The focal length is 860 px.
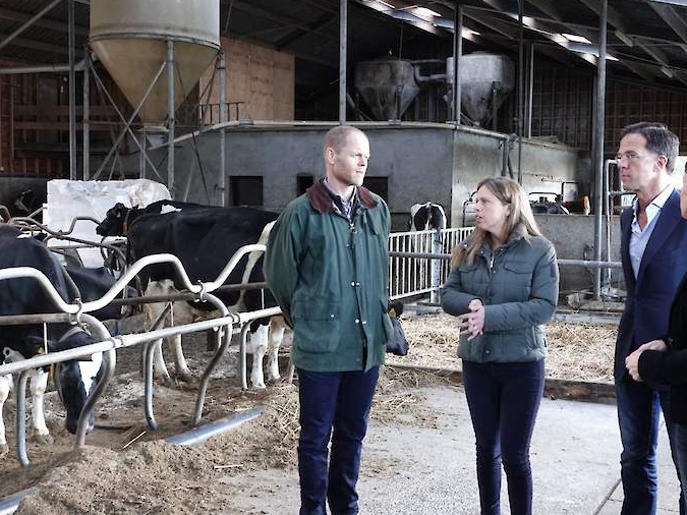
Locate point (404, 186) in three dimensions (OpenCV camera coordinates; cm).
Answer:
(135, -156, 1899)

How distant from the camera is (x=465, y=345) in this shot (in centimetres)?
360

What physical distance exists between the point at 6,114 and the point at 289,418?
967 inches

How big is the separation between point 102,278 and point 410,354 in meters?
2.93

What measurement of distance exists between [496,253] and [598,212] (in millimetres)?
10237

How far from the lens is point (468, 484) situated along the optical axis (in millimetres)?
4583

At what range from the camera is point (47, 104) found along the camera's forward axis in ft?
93.0

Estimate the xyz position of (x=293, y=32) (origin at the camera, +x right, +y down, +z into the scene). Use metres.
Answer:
(-1.72, -7.81, 29.89)

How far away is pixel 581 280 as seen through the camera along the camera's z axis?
51.7 feet

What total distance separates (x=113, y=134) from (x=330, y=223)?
21073mm

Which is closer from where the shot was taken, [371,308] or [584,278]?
[371,308]

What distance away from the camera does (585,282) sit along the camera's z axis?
51.4ft

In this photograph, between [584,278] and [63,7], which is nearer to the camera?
[584,278]

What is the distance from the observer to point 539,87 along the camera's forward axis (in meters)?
32.0

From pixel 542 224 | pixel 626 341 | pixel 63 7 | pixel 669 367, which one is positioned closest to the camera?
pixel 669 367

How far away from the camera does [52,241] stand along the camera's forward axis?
44.2ft

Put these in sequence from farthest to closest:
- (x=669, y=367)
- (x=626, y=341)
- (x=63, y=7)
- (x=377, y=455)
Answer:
(x=63, y=7), (x=377, y=455), (x=626, y=341), (x=669, y=367)

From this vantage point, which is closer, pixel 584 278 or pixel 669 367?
pixel 669 367

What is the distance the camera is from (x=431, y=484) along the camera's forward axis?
4.59 metres

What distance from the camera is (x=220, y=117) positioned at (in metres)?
20.7

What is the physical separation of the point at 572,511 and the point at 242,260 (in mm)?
4202

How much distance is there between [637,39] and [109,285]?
13289 millimetres

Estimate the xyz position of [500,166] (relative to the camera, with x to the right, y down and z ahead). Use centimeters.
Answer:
(401, -233, 2189)
